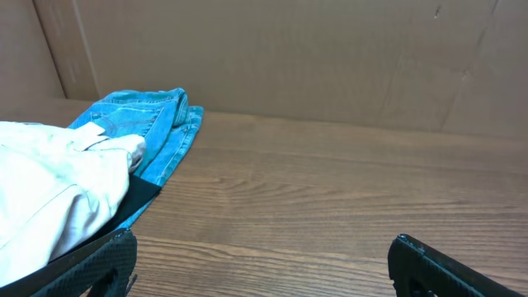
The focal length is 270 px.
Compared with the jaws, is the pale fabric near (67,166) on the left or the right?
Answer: To grasp the pale fabric near (67,166), the jaws have to slide left.
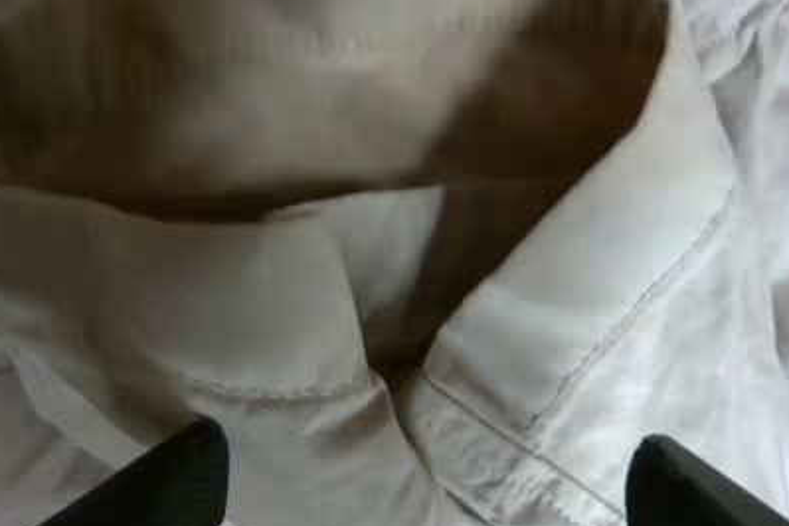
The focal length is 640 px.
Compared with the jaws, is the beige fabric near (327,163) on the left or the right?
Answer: To grasp the beige fabric near (327,163), the jaws have to slide left.
